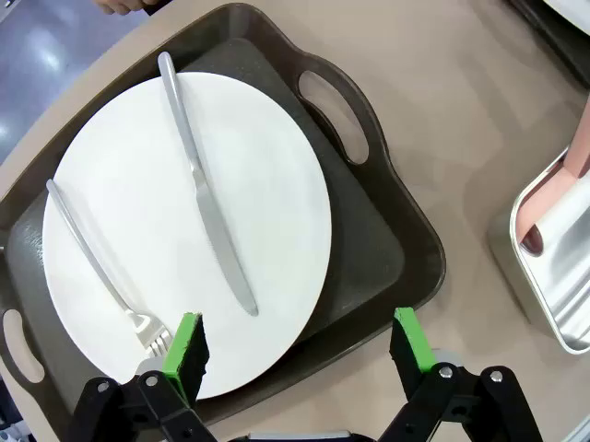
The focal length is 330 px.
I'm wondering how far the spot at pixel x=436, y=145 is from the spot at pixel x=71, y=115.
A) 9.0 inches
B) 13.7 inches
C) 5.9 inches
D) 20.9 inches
B

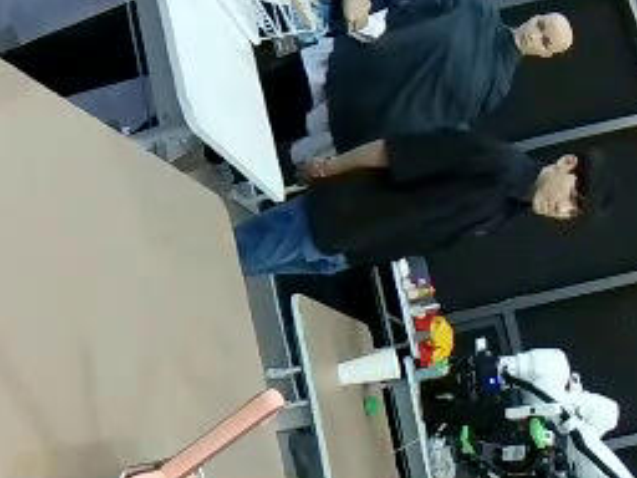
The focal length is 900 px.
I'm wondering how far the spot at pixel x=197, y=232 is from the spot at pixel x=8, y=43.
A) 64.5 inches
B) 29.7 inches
A

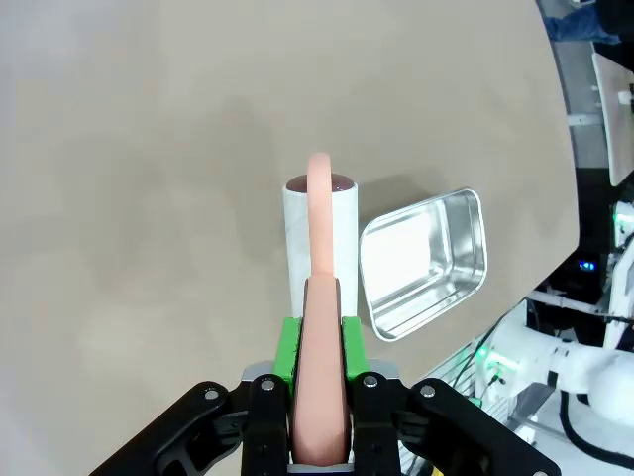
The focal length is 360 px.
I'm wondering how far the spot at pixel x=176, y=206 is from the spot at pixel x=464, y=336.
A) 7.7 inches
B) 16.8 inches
B

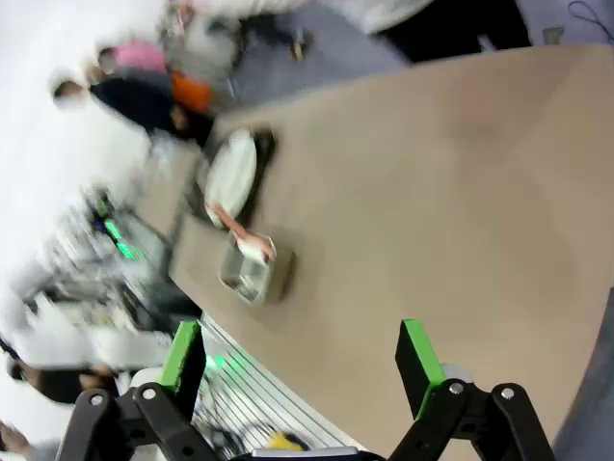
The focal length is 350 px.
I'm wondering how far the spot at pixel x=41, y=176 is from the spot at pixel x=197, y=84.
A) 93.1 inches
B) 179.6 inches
A

